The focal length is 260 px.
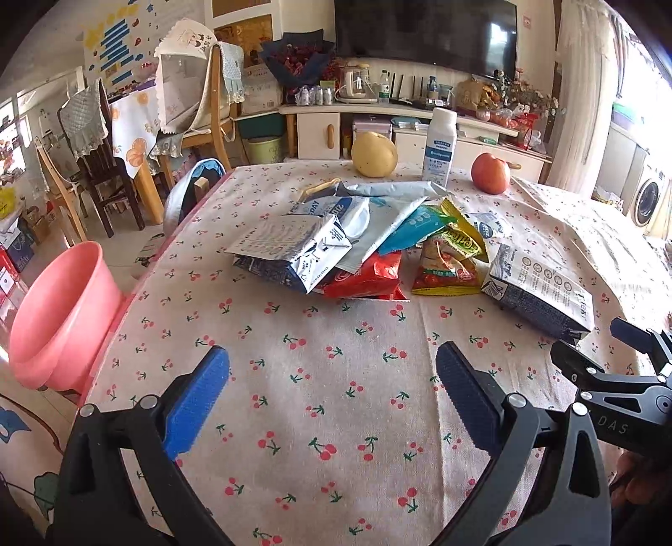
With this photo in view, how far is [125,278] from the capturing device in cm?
94.2

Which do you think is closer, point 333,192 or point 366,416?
point 366,416

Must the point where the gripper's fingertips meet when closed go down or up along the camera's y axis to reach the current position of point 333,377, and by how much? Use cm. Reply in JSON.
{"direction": "down", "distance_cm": 3.9}

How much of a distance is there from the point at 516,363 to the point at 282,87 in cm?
165.2

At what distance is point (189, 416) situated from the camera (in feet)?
0.222

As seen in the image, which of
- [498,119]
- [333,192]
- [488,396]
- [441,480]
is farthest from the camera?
[498,119]

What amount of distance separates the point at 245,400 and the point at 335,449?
7.2 centimetres

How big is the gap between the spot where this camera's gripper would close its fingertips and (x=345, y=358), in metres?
0.063

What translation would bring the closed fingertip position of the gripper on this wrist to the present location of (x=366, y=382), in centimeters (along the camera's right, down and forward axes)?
(2.5, 4.2, 4.0)

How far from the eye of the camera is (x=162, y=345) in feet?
0.624

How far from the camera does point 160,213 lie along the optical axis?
1205 mm

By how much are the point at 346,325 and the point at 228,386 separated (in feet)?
0.347

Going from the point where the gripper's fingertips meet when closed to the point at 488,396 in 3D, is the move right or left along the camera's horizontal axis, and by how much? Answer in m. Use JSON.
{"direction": "right", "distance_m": 0.052}

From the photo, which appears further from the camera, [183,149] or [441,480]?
[183,149]

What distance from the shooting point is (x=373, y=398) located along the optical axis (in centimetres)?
16.2

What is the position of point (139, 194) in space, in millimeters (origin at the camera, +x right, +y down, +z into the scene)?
(-1115, -462, 1130)

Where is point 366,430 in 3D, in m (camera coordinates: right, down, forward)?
(0.023, 0.102, 0.145)

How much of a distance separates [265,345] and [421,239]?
153 mm

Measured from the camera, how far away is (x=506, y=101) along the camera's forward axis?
44.04 inches

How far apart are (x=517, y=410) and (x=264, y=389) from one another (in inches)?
6.26

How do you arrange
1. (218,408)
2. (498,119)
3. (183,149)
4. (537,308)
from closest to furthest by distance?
1. (218,408)
2. (537,308)
3. (498,119)
4. (183,149)

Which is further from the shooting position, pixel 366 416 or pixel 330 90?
pixel 330 90

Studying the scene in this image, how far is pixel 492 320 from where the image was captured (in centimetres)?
20.2

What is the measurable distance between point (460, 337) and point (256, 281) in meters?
0.195

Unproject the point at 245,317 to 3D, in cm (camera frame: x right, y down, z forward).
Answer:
(-7.5, 3.8, 21.4)

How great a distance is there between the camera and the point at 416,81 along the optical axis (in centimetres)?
125.1

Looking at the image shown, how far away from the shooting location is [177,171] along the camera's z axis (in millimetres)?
1355
